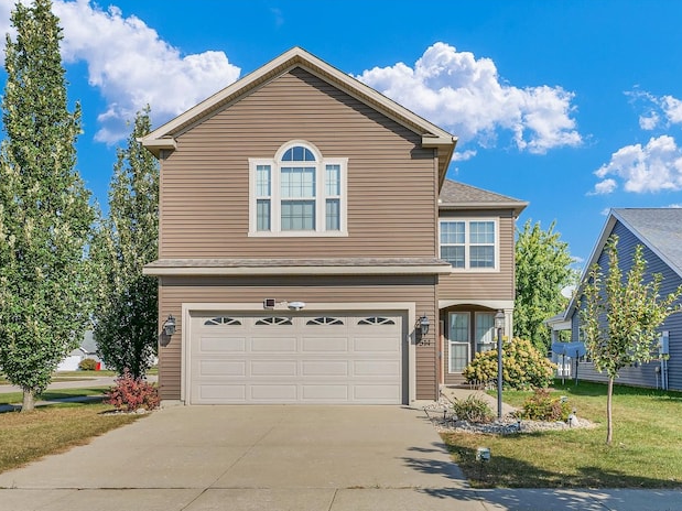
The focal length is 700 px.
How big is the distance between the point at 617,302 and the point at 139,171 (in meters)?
14.8

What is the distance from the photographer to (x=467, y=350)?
22.5 metres

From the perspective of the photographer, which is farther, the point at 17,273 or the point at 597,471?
the point at 17,273

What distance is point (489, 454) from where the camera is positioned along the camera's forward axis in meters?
9.52

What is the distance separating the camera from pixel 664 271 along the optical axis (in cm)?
2205

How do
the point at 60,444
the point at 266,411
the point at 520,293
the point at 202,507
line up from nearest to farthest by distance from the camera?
the point at 202,507
the point at 60,444
the point at 266,411
the point at 520,293

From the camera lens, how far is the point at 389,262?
15.8 m

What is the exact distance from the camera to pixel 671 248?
72.8 feet

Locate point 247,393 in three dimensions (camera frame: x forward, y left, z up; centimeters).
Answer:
(1602, 215, -317)

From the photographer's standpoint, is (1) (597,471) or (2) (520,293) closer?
(1) (597,471)

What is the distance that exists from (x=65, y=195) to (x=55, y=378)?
26330mm

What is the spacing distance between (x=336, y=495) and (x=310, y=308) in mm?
8264

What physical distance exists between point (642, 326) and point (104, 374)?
44.0 metres

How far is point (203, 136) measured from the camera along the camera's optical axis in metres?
16.5

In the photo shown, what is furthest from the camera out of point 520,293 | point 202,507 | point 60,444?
point 520,293

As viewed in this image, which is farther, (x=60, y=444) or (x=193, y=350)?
(x=193, y=350)

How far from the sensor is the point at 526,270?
137 feet

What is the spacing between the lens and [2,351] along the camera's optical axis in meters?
16.1

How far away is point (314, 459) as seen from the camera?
9839mm

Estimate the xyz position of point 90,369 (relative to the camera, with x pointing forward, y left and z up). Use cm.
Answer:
(6297, 2252, -1027)

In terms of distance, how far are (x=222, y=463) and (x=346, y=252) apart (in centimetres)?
727

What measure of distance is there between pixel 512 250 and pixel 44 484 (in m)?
16.5

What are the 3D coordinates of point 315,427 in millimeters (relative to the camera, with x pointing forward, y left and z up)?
(12691, 460, -3131)
